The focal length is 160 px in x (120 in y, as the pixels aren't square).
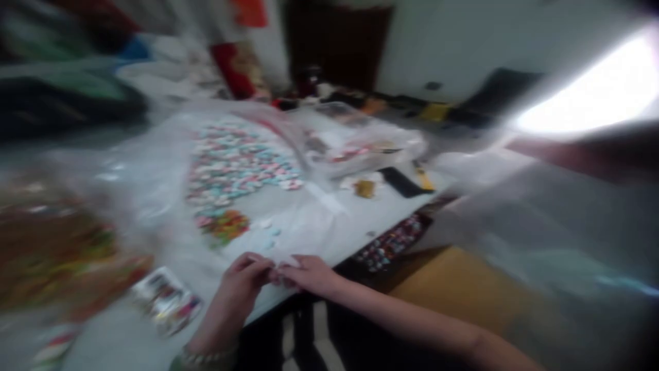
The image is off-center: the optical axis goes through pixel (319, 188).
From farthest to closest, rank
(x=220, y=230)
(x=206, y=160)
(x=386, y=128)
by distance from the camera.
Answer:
(x=386, y=128) → (x=206, y=160) → (x=220, y=230)

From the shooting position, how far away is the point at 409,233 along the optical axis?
0.679 metres

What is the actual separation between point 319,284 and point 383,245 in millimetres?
449

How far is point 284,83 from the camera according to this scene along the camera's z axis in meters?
1.301

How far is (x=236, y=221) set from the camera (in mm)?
456

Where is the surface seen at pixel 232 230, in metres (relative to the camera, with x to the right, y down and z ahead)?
(-0.233, 0.150, 0.437)

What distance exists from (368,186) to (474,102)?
104.64 inches

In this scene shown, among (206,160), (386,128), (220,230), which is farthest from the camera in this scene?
(386,128)

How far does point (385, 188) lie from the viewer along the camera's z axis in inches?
21.27

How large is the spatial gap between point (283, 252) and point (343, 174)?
36.1 cm

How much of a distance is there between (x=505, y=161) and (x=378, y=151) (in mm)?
2566

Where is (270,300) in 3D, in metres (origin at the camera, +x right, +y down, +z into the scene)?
(-0.105, 0.315, 0.344)

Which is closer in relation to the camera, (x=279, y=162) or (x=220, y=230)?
(x=220, y=230)

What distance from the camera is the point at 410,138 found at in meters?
0.557

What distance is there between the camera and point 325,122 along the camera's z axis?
831mm

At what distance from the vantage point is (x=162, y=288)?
1.153ft

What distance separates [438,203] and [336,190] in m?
0.644

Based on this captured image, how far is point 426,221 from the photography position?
72.6cm

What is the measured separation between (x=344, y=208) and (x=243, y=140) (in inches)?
17.76

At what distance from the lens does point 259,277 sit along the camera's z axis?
0.933ft

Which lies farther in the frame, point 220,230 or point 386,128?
point 386,128

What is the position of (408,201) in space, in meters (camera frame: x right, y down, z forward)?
(0.284, 0.060, 0.525)
